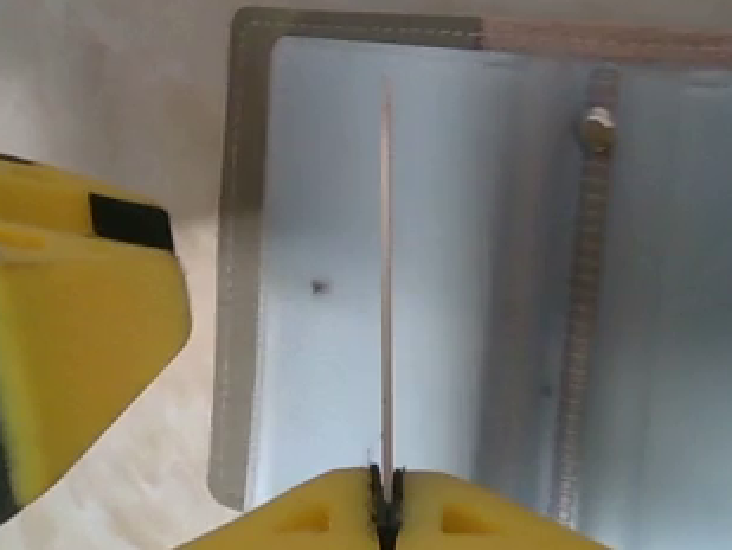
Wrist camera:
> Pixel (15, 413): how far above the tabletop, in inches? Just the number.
2.8
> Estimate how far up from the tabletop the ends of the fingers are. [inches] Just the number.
2.4
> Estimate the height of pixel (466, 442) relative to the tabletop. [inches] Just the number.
0.0
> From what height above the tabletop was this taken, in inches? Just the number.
5.1
